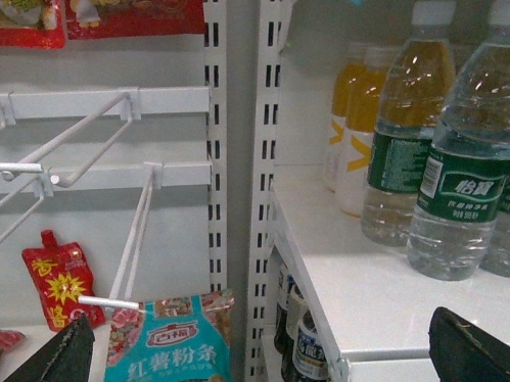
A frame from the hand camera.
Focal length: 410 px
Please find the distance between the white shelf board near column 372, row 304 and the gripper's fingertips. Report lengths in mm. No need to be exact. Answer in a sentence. The white shelf board near column 372, row 304 sits 278 mm from the gripper's fingertips.
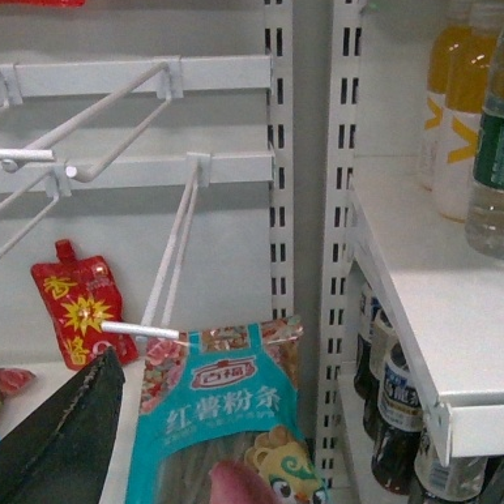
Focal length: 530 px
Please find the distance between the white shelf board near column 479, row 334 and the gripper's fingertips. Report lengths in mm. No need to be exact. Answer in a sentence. The white shelf board near column 479, row 334 sits 276 mm from the gripper's fingertips.
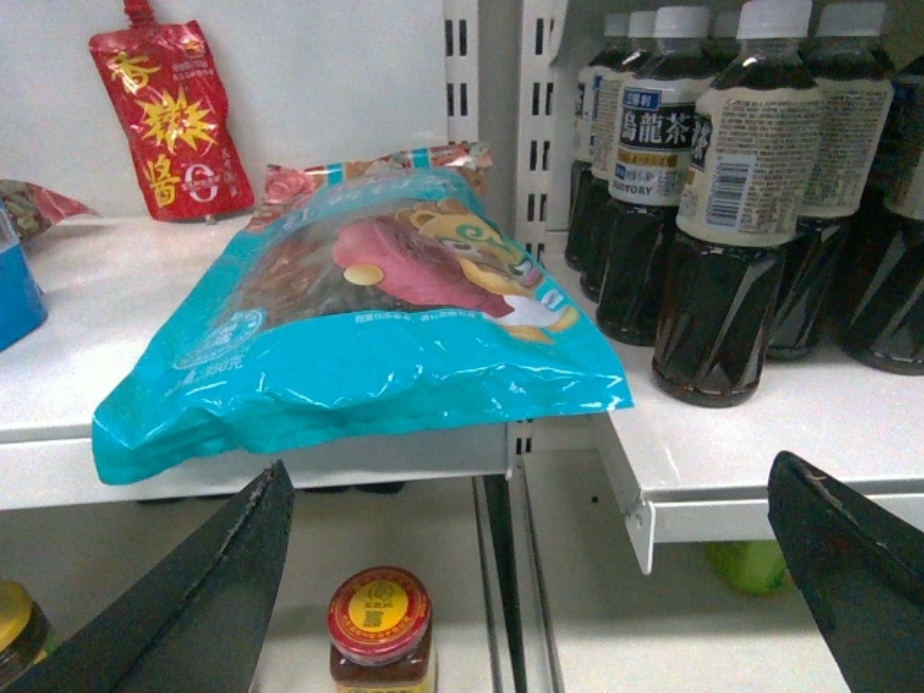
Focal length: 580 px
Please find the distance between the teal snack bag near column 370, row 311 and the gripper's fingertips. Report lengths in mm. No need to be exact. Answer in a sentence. The teal snack bag near column 370, row 311 sits 169 mm from the gripper's fingertips.
